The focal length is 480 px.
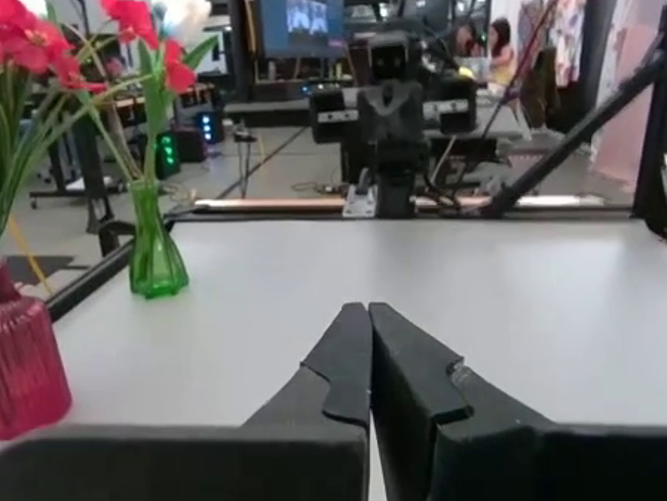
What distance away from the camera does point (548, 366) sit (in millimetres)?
397

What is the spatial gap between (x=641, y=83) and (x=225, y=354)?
0.63 meters

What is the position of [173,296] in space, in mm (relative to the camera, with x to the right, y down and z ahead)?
(-183, 52, 543)

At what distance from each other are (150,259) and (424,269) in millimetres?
319

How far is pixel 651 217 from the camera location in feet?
2.27

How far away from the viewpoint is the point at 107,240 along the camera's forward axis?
70.5cm

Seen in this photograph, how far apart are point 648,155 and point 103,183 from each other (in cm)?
369.5

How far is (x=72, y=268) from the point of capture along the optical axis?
9.580ft

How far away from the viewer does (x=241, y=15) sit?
1.27m

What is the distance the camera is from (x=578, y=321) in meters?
0.46

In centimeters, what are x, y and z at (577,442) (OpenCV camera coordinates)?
(1.8, 1.4, 3.5)

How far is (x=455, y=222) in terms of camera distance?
0.74 m

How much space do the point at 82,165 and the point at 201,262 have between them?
3454mm

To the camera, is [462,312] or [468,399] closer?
[468,399]

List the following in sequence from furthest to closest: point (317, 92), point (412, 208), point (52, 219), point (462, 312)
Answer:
1. point (52, 219)
2. point (412, 208)
3. point (317, 92)
4. point (462, 312)

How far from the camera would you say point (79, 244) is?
3322mm

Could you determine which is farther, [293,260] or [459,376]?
[293,260]

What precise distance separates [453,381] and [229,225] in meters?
0.73

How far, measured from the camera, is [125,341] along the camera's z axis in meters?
0.46

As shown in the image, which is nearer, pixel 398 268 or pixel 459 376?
pixel 459 376

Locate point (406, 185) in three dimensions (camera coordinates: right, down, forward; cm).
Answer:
(10.9, -9.8, 72.4)

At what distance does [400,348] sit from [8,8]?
253 mm

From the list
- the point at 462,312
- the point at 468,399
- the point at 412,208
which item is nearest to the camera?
the point at 468,399
